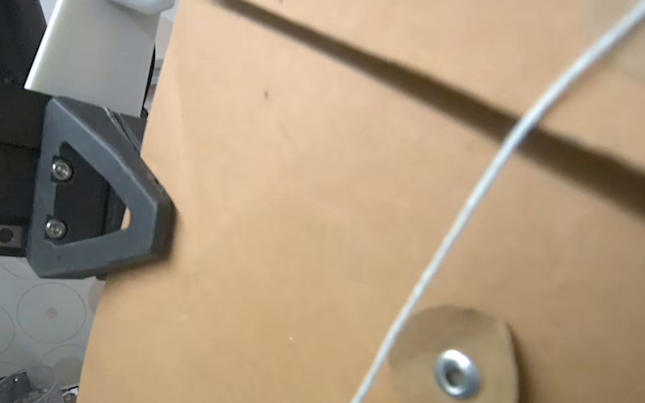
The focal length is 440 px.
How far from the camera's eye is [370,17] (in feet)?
0.255

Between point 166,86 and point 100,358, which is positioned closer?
point 166,86

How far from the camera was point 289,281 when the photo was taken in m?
0.095

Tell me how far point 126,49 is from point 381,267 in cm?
15.3

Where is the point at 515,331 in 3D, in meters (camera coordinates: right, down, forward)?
(0.026, 0.017, 0.066)

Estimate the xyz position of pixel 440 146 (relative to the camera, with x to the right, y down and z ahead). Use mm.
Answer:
(17, -7, 72)

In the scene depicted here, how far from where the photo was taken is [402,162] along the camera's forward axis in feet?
0.253

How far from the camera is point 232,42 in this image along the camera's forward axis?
10.8 centimetres

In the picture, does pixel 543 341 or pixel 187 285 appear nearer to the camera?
pixel 543 341

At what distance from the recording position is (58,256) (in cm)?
15.0

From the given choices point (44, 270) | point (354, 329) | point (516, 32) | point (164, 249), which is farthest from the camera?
point (44, 270)

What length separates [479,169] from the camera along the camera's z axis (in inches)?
2.70

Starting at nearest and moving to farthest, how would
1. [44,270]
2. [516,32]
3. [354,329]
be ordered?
[516,32] < [354,329] < [44,270]

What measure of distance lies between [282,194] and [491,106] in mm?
44

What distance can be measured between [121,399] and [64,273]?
0.164 feet

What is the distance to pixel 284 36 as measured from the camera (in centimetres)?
9.5

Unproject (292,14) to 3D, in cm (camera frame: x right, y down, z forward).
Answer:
(-0.7, -3.2, 9.0)

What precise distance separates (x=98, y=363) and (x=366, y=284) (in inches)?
5.31

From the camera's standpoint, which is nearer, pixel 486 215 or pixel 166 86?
pixel 486 215

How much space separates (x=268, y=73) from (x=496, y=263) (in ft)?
0.191

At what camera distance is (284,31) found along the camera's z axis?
9.5 centimetres

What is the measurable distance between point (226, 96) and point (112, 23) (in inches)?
3.86

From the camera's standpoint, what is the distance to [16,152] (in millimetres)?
157
